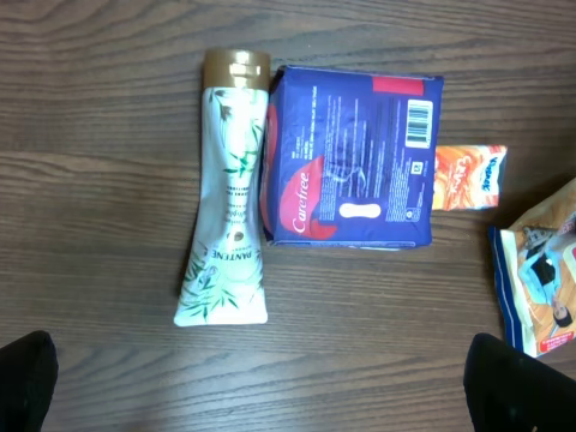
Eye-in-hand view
- Which way should the wrist camera pan, left or right, to bring the snack packet at [568, 283] to the middle of the image?
(1) right
(2) left
- (1) right
- Reading the picture upward from its lower edge, which comes last, the snack packet at [568, 283] or the blue pack?
(1) the snack packet
(2) the blue pack
- (2) the blue pack
- A curtain drawn across the picture starting from the left side would cover which first, the blue pack or the snack packet at [568, 283]?
(1) the blue pack
(2) the snack packet
- (1) the blue pack
- If I widen the canvas only on the side opposite where the blue pack lies relative to the gripper, do I extend the left or right edge?
(1) right
(2) left
- (2) left
